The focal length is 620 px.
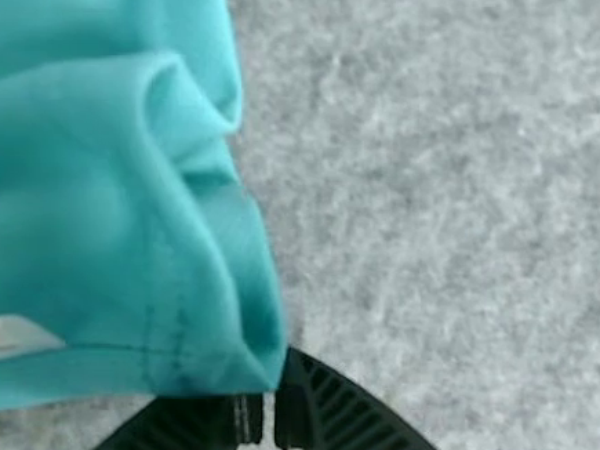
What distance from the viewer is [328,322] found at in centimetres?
13.5

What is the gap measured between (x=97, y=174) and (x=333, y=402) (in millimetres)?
62

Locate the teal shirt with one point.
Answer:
(47, 199)

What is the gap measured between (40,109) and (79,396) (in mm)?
58

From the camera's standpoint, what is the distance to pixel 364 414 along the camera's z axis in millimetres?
107

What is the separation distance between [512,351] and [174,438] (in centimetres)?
7.3

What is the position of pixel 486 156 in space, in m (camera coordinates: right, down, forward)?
(0.038, -0.014, 0.128)

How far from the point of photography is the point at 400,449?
0.319 ft

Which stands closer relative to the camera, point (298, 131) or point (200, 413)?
point (200, 413)

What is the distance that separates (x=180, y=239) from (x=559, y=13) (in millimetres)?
87

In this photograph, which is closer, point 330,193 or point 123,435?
point 123,435

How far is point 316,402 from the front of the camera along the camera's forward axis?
0.112 m

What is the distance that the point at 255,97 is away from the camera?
13.1 cm

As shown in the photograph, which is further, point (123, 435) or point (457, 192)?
point (457, 192)

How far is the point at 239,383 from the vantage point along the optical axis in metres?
0.119

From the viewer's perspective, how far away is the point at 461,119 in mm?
128

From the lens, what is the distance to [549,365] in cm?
13.2

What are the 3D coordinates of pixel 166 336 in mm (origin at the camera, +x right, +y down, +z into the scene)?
(-27, 22, 126)
